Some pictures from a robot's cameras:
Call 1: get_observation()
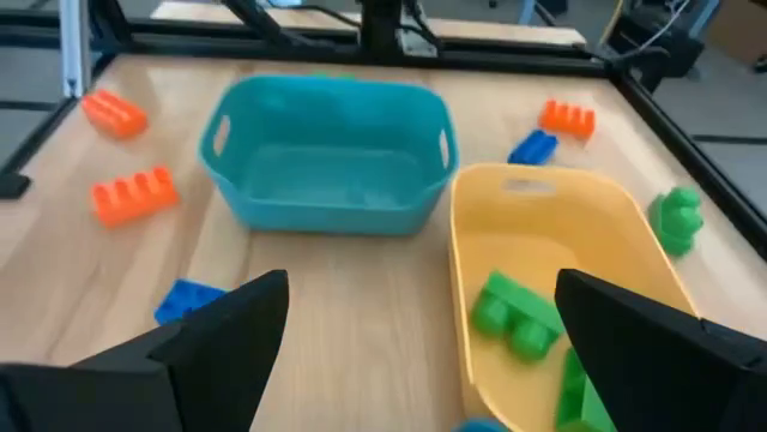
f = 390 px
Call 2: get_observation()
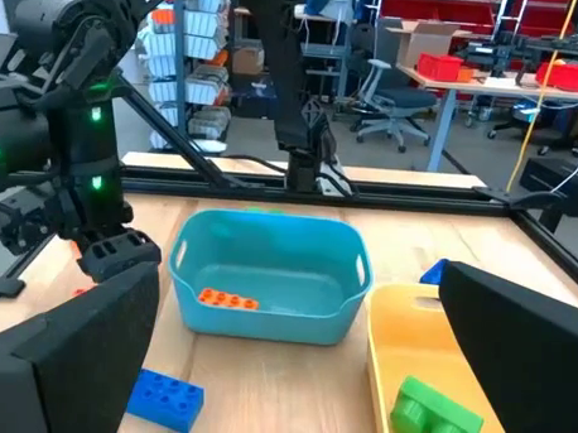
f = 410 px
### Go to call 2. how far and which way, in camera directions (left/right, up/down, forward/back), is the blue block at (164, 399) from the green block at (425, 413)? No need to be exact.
left: 21 centimetres, up: 1 centimetre and forward: 1 centimetre

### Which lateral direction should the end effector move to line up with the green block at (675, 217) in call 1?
right

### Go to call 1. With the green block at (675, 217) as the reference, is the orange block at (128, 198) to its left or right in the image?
left

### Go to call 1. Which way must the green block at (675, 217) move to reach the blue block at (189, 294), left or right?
left

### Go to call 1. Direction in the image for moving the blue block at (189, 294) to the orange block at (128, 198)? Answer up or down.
up

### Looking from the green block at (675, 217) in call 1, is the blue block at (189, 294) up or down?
down

